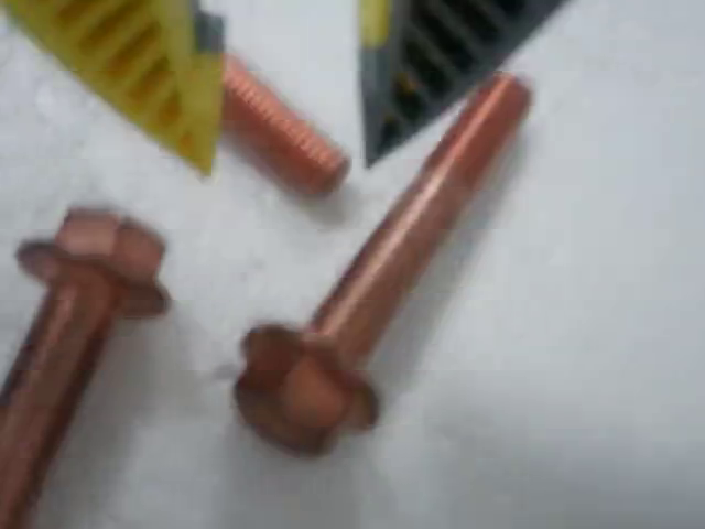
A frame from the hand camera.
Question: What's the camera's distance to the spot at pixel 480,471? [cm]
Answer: 19.8 cm.

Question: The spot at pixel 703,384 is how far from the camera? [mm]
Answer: 160 mm.

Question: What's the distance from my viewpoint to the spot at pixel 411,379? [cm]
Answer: 20.1 cm.

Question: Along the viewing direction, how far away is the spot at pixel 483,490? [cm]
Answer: 19.9 cm.

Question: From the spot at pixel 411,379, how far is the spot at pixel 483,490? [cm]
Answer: 5.2 cm.

